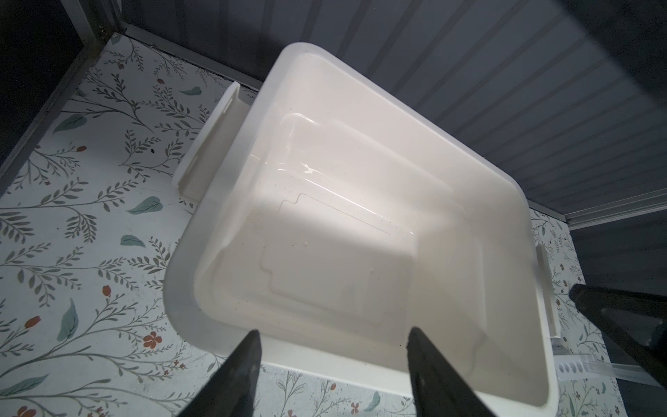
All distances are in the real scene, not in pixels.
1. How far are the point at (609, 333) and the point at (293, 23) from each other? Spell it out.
Eighteen inches
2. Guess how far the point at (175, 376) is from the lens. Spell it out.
Nine inches
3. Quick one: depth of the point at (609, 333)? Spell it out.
Seven inches
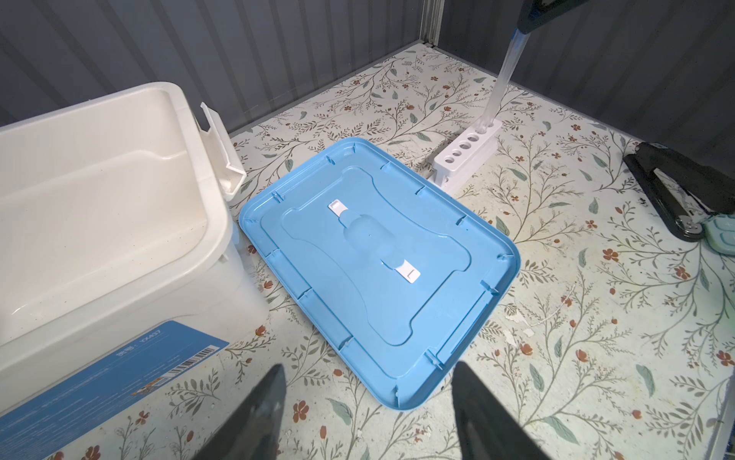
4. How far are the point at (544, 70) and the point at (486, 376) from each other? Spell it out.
Twenty-five inches
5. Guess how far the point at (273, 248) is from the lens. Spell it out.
Fourteen inches
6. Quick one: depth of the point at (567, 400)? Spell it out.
Ten inches
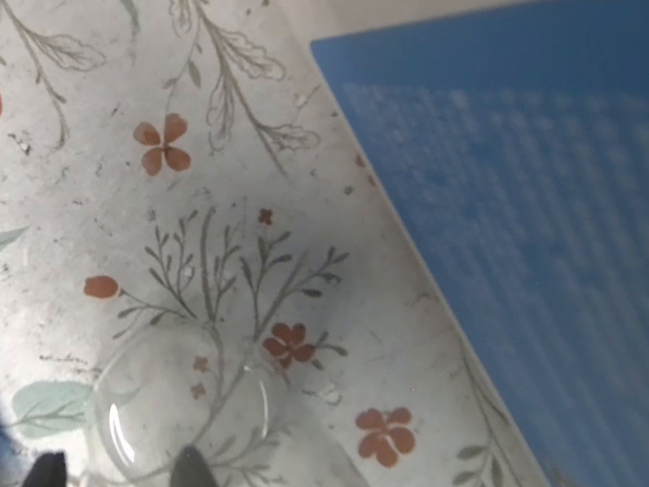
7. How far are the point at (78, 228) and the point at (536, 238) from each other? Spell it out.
Four inches
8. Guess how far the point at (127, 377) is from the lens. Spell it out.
Five inches
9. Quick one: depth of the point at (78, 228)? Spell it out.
Five inches
